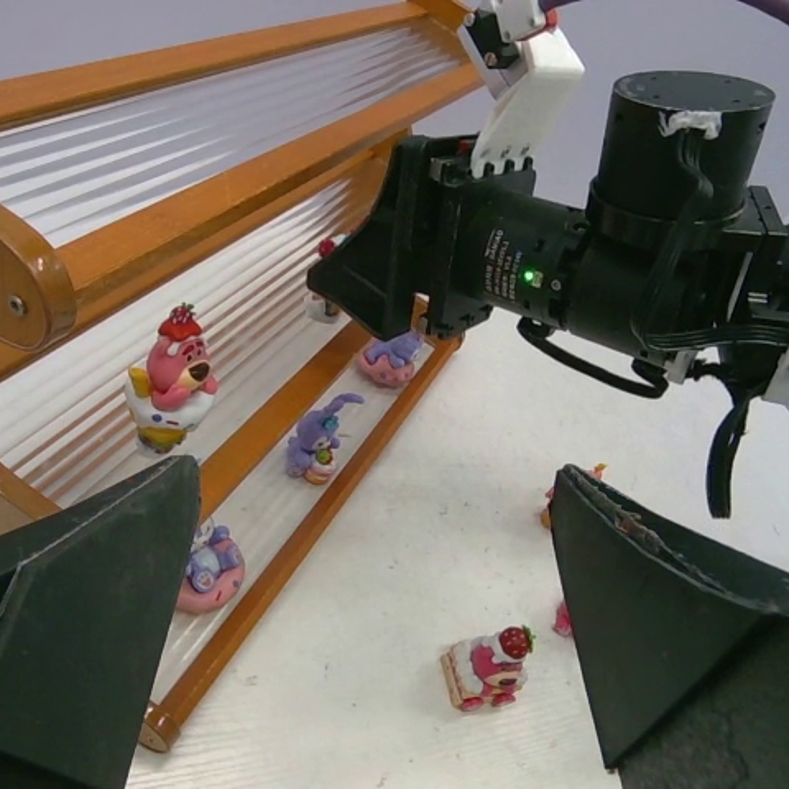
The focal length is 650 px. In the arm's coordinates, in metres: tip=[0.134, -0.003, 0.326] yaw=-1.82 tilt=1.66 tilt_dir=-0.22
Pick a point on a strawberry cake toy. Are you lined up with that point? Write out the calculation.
Strawberry cake toy: pixel (484, 669)
Spot straight below the gripper: below the picture
Gap right in the picture ≈ 0.175 m
Gap up in the picture ≈ 0.088 m
Picture right, in the arm's axes = (cos(yaw), sin(yaw)) = (cos(-1.82), sin(-1.82)) = (-0.247, -0.969)
Picture up, in the arm's axes = (-sin(yaw), cos(yaw)) = (0.969, -0.247)
Move = gap right * picture right + gap up * picture up = 0.175 * (-0.247, -0.969) + 0.088 * (0.969, -0.247) = (0.042, -0.191) m
Goal = tip + move = (0.134, -0.003) + (0.042, -0.191) = (0.176, -0.194) m
Distance to move = sqrt(0.042^2 + (-0.191)^2) = 0.196 m
Lined up (within 0.02 m)? 0.196 >= 0.02, so no
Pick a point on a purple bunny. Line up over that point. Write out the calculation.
Purple bunny: pixel (316, 431)
Spot straight below the gripper: below the picture
Gap right in the picture ≈ 0.038 m
Gap up in the picture ≈ 0.250 m
Picture right, in the arm's axes = (cos(yaw), sin(yaw)) = (cos(-1.82), sin(-1.82)) = (-0.247, -0.969)
Picture up, in the arm's axes = (-sin(yaw), cos(yaw)) = (0.969, -0.247)
Move = gap right * picture right + gap up * picture up = 0.038 * (-0.247, -0.969) + 0.250 * (0.969, -0.247) = (0.233, -0.099) m
Goal = tip + move = (0.134, -0.003) + (0.233, -0.099) = (0.367, -0.102) m
Distance to move = sqrt(0.233^2 + (-0.099)^2) = 0.253 m
Lined up already (within 0.02 m)? 0.253 >= 0.02, so no
